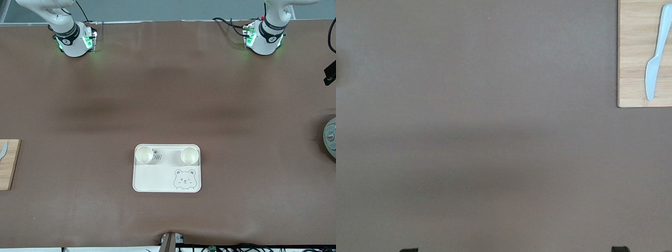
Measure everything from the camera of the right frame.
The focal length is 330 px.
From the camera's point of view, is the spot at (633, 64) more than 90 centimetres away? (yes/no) No.
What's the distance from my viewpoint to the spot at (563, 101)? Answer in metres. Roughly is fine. About 0.62 metres.
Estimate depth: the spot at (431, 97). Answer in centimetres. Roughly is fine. About 65 centimetres.
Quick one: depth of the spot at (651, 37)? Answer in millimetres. About 571 millimetres.
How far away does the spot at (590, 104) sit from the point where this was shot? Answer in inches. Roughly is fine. About 24 inches.
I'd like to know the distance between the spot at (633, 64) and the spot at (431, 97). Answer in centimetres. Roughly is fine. About 39 centimetres.
